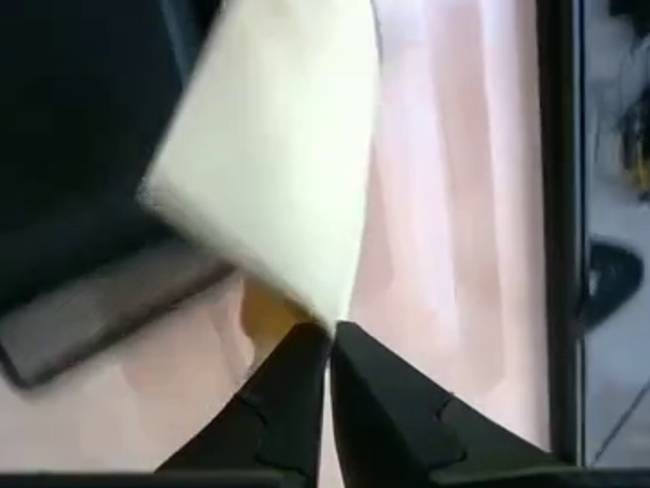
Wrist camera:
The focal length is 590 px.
For my depth test, please say which of the surface at [616, 93] and the surface at [401, 82] is the farther object.
Answer:
I think the surface at [616, 93].
Quick one: depth of the surface at [576, 243], in centimeters?
Answer:
That's 37.0 cm.
Nearer to camera: the surface at [618, 347], or the surface at [403, 431]?
Answer:
The surface at [403, 431] is closer to the camera.
